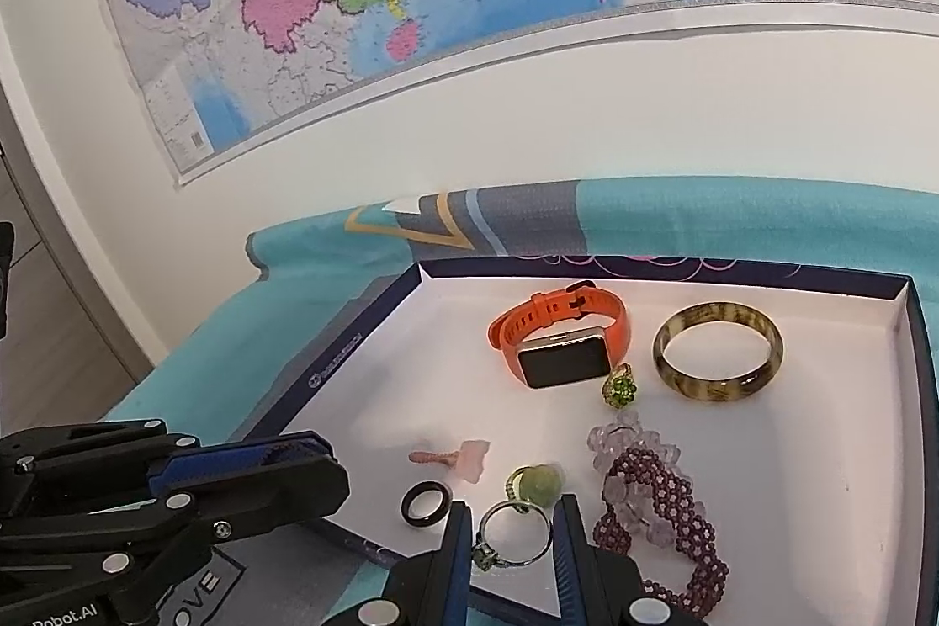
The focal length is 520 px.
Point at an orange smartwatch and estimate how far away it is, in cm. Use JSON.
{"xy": [586, 352], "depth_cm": 23.4}
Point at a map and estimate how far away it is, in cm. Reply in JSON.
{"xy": [236, 11], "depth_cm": 35.1}
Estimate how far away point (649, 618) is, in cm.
7.6
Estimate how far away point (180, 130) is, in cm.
52.2
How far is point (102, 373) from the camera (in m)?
1.083
